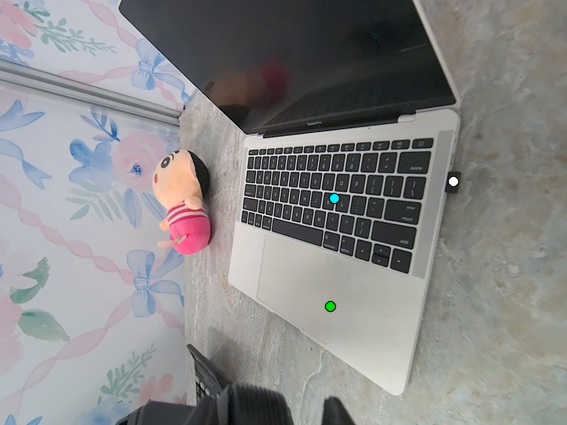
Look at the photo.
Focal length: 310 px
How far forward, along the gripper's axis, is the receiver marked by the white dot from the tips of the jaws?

roughly 16.1 cm

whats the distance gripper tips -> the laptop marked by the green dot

roughly 23.1 cm

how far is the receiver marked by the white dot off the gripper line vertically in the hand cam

up 2.2 cm

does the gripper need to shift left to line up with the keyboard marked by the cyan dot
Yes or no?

no

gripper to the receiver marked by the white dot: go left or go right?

right

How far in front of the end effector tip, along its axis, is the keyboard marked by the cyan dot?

roughly 24.1 cm

